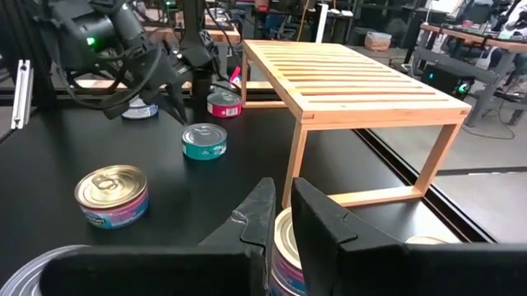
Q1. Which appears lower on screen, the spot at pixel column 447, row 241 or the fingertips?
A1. the spot at pixel column 447, row 241

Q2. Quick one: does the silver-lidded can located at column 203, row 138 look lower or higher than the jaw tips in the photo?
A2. higher

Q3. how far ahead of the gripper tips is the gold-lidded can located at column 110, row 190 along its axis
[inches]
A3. 8

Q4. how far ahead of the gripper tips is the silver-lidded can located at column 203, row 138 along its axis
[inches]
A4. 15

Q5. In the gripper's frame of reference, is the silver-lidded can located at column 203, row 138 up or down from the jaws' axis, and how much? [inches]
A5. 4 down

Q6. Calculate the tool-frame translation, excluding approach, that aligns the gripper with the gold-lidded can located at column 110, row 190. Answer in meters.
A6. 0.21 left, 0.12 down

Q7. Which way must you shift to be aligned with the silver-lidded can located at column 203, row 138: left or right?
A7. left

